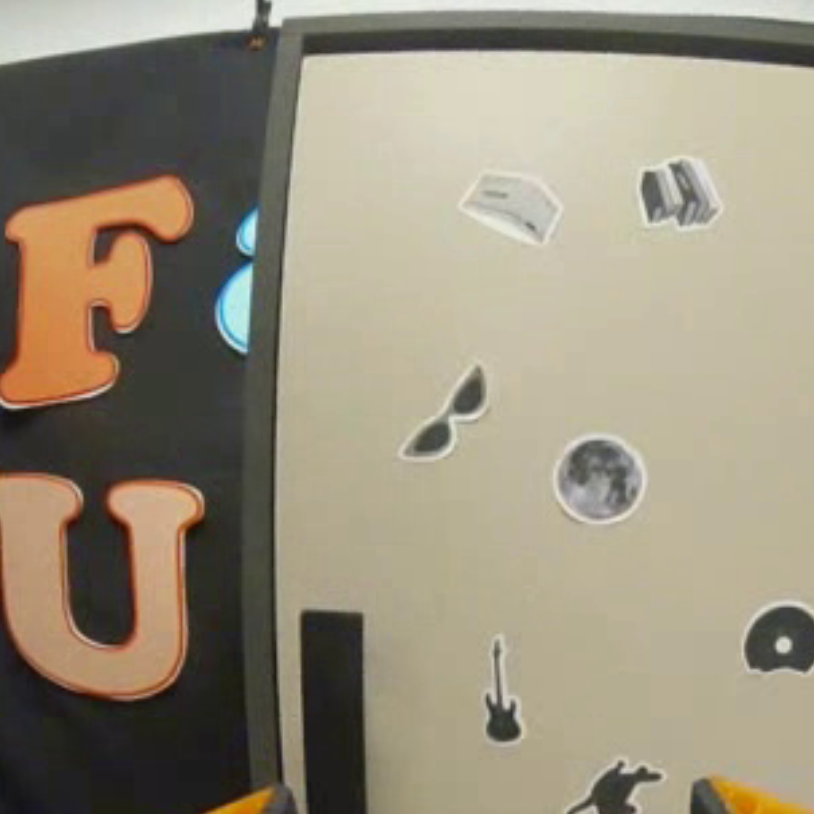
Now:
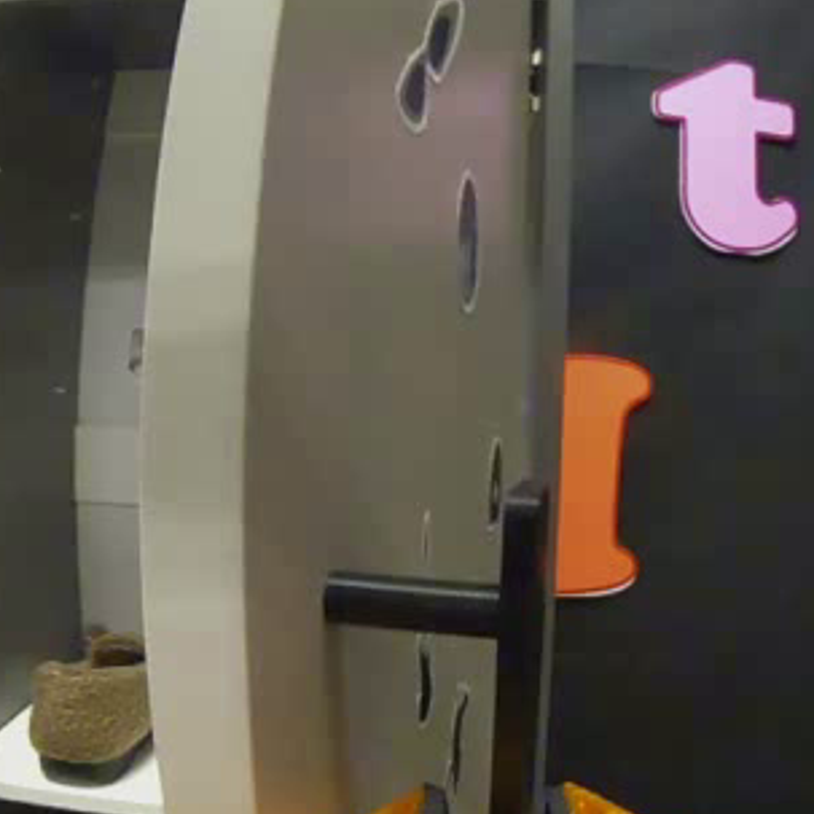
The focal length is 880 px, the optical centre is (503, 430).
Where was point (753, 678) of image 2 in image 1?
out of view
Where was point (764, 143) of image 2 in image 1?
out of view
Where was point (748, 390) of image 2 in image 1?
out of view
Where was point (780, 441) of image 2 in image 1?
out of view
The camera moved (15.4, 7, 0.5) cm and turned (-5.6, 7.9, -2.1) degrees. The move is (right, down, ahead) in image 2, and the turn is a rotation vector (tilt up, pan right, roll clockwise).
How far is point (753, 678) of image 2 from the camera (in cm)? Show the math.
In image 1: out of view, so can't triangulate
Depth: about 99.2 cm
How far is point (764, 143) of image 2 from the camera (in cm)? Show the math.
In image 1: out of view, so can't triangulate
Depth: about 101.1 cm
